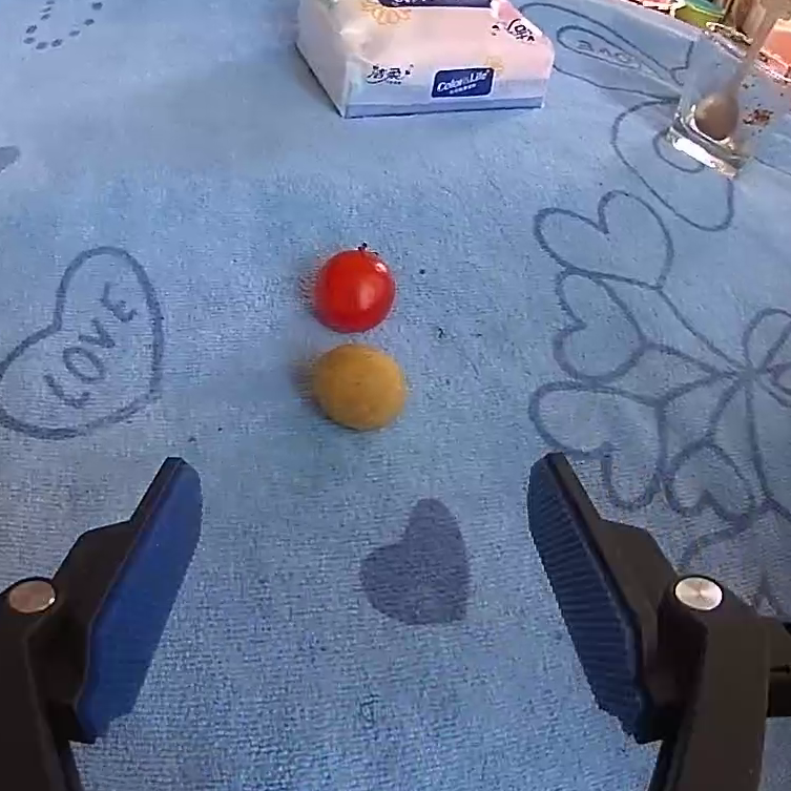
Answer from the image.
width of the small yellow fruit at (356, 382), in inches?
1.0 in
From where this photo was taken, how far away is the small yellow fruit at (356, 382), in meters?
0.184 m
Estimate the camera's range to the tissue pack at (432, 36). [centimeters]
30.8 cm
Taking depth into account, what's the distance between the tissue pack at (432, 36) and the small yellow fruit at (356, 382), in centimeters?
20.4 cm
